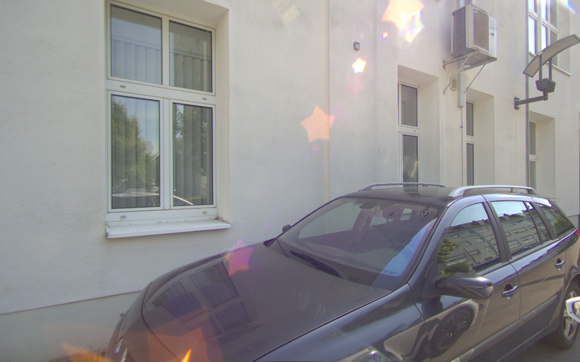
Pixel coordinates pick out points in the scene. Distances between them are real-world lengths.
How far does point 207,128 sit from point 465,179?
6.14m

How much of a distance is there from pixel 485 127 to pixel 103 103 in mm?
7087

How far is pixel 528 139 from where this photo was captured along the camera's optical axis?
917cm

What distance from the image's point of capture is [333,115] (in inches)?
153

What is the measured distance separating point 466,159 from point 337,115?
455cm

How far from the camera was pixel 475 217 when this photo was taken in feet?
8.02

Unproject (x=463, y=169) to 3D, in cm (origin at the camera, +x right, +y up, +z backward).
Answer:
(401, 32, -695)

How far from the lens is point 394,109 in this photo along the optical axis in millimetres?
5207

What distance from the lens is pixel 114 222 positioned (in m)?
3.00

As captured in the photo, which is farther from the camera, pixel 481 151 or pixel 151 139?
pixel 481 151

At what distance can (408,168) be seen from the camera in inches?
233

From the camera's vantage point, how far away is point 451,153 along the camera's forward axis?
5.61 metres

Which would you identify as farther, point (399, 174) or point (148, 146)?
point (399, 174)

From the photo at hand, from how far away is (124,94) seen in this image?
3044 millimetres

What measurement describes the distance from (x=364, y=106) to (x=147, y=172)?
9.82ft

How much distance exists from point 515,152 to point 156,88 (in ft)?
25.7

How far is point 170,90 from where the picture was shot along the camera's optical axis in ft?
10.9

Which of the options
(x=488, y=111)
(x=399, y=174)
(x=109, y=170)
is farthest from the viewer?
(x=488, y=111)

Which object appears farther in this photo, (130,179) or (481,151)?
(481,151)

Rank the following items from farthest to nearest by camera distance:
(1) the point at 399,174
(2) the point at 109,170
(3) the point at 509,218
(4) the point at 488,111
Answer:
1. (4) the point at 488,111
2. (1) the point at 399,174
3. (2) the point at 109,170
4. (3) the point at 509,218

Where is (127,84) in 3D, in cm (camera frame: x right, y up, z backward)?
(-171, 98, -308)

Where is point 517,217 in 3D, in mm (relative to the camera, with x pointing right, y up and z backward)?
(2169, -314, -2871)

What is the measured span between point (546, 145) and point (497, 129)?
3570 millimetres
